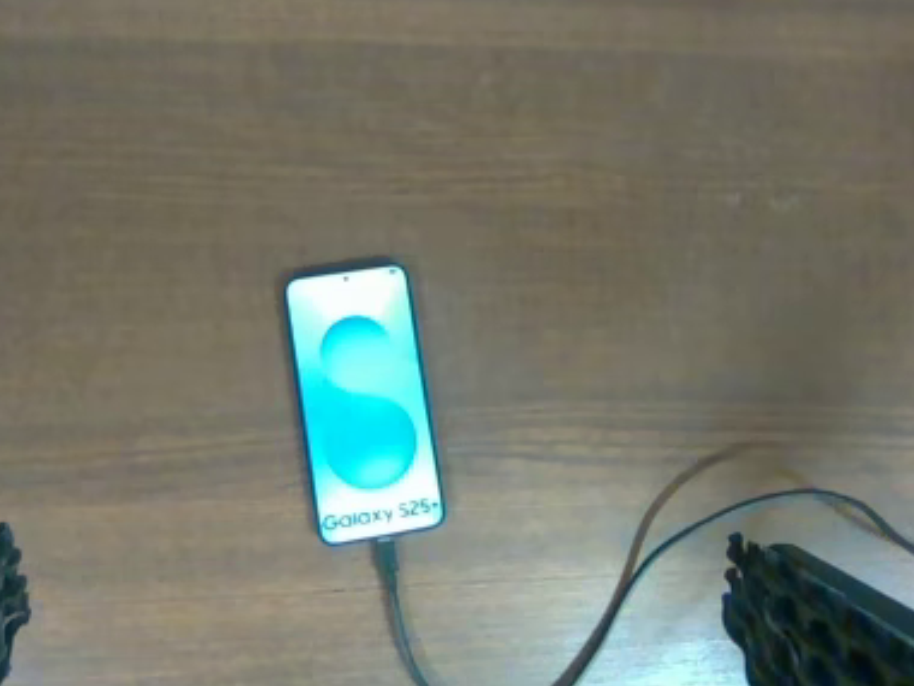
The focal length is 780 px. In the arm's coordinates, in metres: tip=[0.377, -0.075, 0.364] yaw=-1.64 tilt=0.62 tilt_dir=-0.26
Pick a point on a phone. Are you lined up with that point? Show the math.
Phone: at (371, 446)
Going straight down, the gripper lands at: (302, 453)
Gap right in the picture ≈ 0.041 m
Gap up in the picture ≈ 0.005 m
Picture right, in the arm's axes = (cos(yaw), sin(yaw)) = (cos(-1.64), sin(-1.64)) = (-0.069, -0.998)
Picture up, in the arm's axes = (-sin(yaw), cos(yaw)) = (0.998, -0.069)
Move = gap right × picture right + gap up × picture up = 0.041 × (-0.069, -0.998) + 0.005 × (0.998, -0.069) = (0.002, -0.041) m
Goal = tip + move = (0.377, -0.075) + (0.002, -0.041) = (0.379, -0.116) m
Length of the move = √(0.002² + (-0.041)²) = 0.041 m
Lined up (within 0.02 m)? 0.041 ≥ 0.02, so no
